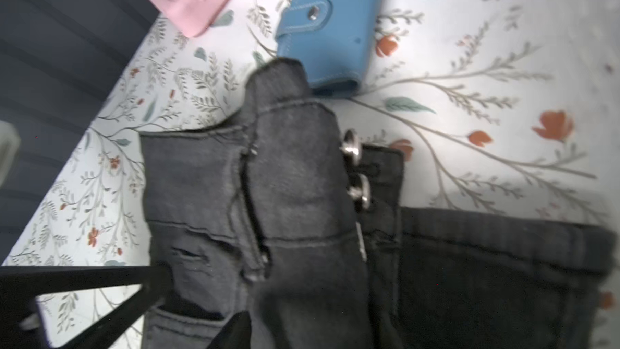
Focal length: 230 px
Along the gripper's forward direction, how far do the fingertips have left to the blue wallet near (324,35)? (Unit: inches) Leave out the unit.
4.6
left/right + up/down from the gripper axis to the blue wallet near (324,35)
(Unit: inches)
right by 0.1, then up by 4.2
